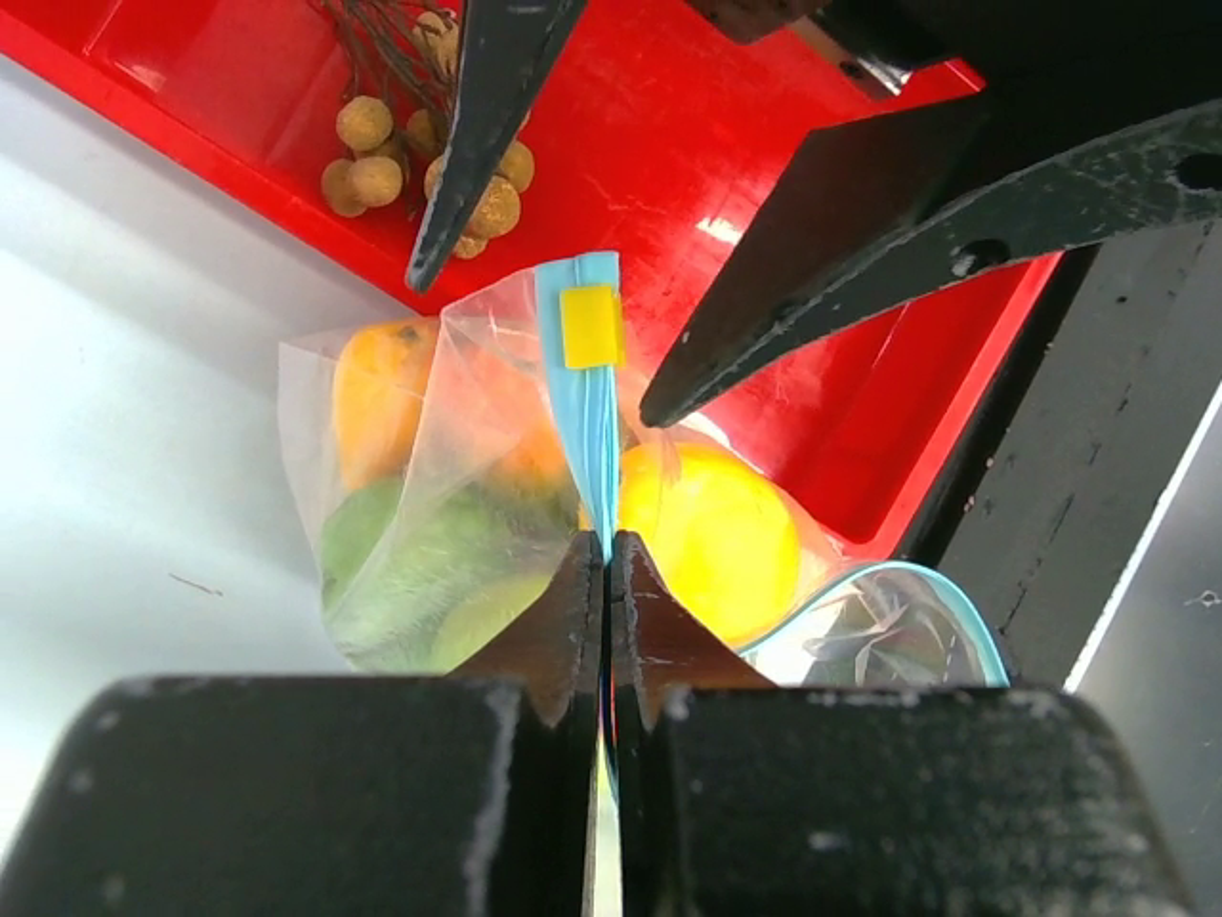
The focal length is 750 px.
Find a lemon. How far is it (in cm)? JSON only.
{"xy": [715, 524], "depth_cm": 22.8}
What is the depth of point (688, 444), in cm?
23.8
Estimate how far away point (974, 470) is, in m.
0.437
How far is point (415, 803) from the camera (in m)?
0.031
